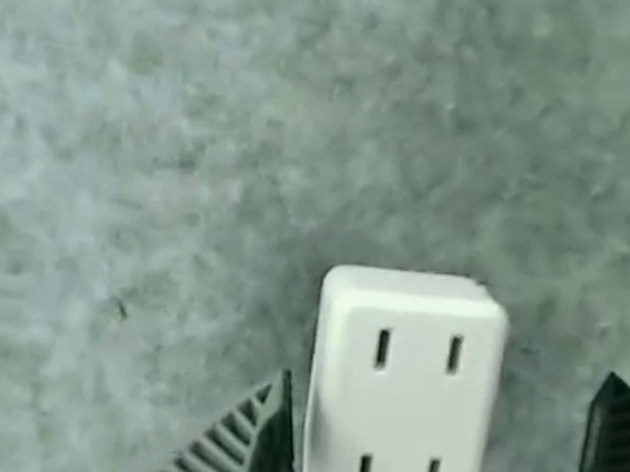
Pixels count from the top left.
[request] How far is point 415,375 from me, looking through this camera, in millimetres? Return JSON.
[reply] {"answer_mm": 115}
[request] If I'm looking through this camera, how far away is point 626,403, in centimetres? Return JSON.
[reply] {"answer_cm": 10.9}
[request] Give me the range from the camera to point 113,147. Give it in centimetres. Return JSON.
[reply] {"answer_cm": 12.5}
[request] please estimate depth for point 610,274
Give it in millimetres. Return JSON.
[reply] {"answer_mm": 130}
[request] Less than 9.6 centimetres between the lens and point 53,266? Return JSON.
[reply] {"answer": false}
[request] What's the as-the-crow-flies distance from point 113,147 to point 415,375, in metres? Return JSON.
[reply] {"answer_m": 0.065}
